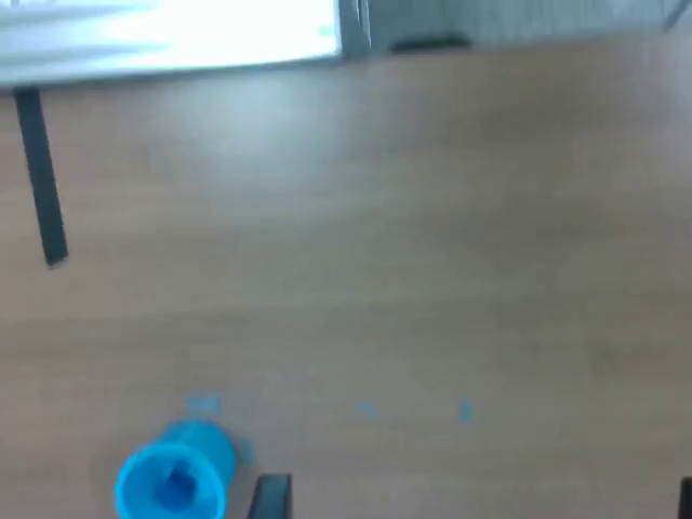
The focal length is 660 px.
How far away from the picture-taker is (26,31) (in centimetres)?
53.1

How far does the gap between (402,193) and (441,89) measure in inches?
3.70

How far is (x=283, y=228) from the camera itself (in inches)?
23.75

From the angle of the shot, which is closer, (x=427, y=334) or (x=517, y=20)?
(x=427, y=334)

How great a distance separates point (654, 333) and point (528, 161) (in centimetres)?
19.2

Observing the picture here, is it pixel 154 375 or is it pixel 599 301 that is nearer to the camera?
pixel 599 301

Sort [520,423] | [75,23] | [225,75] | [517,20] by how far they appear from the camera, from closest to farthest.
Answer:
1. [75,23]
2. [225,75]
3. [520,423]
4. [517,20]

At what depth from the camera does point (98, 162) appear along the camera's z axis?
1.982ft

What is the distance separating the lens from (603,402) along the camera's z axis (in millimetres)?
612

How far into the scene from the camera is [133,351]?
2.104 feet

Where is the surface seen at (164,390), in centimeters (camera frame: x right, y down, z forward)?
(-17.5, 12.6, 64.7)

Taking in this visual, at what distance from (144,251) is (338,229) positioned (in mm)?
184

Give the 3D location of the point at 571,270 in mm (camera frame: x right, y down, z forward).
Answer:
(201, 8, 589)

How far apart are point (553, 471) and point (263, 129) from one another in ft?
1.369

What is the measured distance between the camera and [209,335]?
2.071ft

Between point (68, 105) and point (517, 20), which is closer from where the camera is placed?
point (68, 105)

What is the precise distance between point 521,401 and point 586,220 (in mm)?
177

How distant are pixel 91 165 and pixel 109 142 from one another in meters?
0.029

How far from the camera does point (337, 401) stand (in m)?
0.634

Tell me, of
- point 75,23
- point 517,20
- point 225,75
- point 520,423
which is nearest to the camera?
point 75,23

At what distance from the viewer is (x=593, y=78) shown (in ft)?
1.818

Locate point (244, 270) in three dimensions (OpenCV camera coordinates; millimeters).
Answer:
(-93, 9, 615)

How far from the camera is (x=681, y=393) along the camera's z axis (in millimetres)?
604
